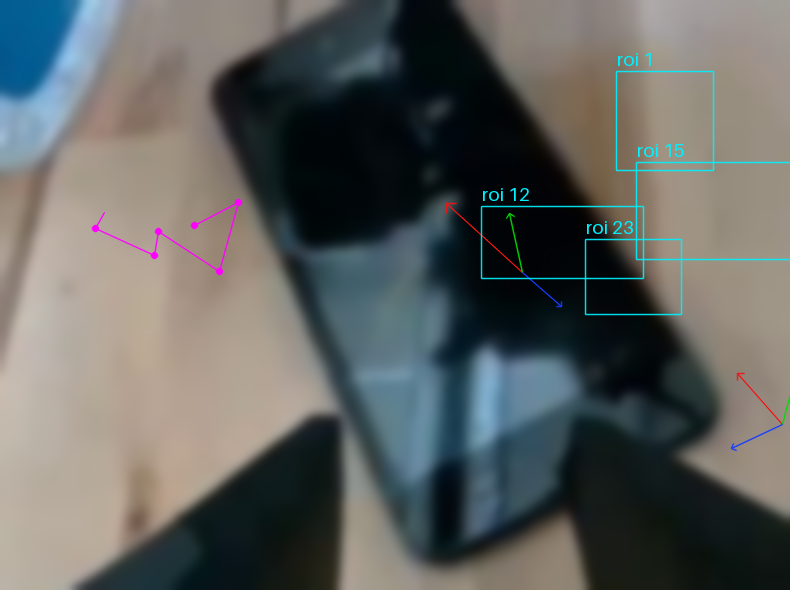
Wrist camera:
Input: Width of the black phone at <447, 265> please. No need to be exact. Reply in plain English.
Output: The physical width of the black phone at <447, 265> comes out to 75mm.
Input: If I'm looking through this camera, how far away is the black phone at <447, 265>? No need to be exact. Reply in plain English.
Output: The distance between the lens and the black phone at <447, 265> is 205mm.
